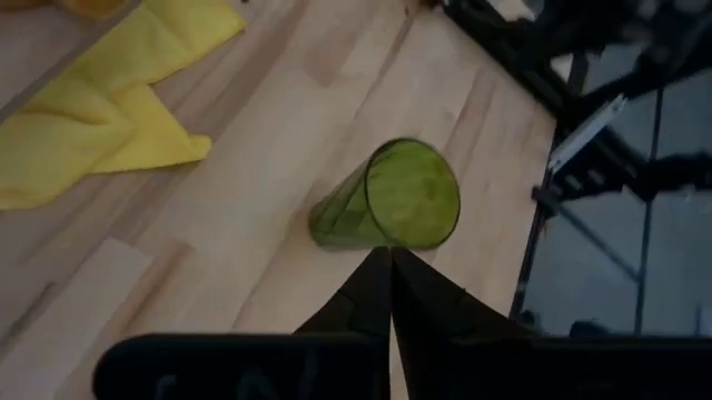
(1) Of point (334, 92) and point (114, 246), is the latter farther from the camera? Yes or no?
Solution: No.
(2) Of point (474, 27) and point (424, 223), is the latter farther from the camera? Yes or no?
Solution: No.
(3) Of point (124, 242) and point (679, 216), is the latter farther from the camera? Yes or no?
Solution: Yes.
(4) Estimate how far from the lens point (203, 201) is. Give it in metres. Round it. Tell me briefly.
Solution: 0.35 m from the camera.
